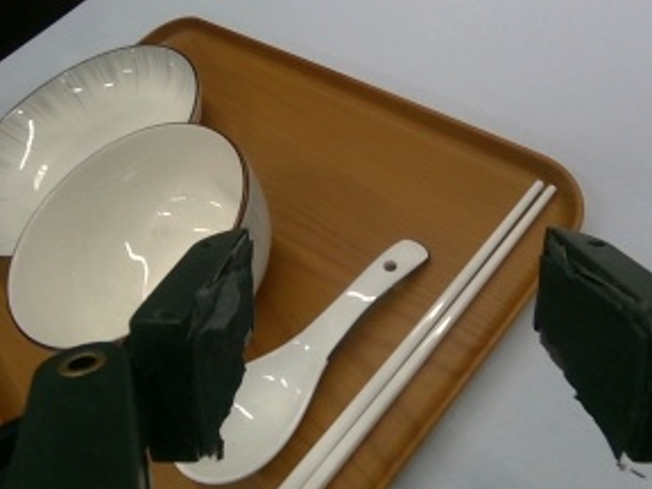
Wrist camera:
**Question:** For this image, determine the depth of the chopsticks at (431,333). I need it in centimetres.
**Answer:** About 20.7 cm

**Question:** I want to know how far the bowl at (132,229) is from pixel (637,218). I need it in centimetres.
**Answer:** About 23.7 cm

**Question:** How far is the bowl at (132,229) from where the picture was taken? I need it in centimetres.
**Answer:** About 24.9 cm

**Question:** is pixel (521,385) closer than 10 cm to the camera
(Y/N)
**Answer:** N

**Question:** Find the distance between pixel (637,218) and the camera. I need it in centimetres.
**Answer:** About 21.0 cm

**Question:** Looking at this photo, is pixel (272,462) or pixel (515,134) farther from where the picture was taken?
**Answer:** Pixel (515,134)

